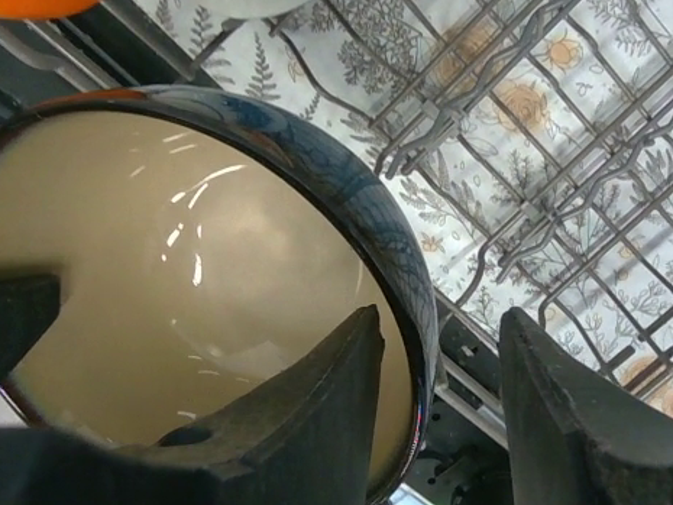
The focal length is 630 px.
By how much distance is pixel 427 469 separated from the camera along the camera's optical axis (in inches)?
17.48

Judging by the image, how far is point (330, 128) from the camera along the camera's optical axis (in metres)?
0.35

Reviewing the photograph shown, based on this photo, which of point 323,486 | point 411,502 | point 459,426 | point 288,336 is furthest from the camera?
point 411,502

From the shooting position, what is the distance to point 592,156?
1.168 ft

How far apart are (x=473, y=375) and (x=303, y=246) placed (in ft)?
0.86

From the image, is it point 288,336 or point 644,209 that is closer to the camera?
point 288,336

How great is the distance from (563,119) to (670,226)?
10.5cm

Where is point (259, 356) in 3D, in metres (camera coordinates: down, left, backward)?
(0.033, 0.023, -0.206)

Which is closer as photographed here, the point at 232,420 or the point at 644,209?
the point at 232,420

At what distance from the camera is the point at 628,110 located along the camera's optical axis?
334 millimetres

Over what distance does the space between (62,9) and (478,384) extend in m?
0.32

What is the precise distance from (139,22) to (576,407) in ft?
1.06

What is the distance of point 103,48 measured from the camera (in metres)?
0.34

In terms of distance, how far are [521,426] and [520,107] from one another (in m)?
0.28

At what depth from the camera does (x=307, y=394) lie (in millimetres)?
92

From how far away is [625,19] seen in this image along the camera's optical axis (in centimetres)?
32.3

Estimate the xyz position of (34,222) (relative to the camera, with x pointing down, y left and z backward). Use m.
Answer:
(-0.008, 0.076, -0.174)

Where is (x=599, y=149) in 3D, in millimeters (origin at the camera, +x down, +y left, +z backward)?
(-61, -157, -354)

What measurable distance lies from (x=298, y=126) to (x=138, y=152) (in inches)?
1.97

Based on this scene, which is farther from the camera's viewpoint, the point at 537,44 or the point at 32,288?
the point at 537,44

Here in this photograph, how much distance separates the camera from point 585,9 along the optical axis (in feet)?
1.06

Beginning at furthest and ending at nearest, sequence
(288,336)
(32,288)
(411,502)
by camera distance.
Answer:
(411,502), (288,336), (32,288)

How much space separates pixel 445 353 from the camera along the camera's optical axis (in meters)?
0.41
